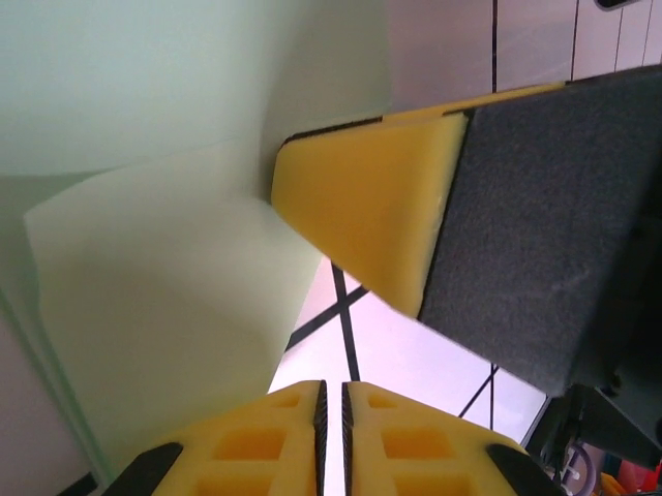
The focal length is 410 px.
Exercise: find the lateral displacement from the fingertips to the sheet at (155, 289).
0.034 meters to the left
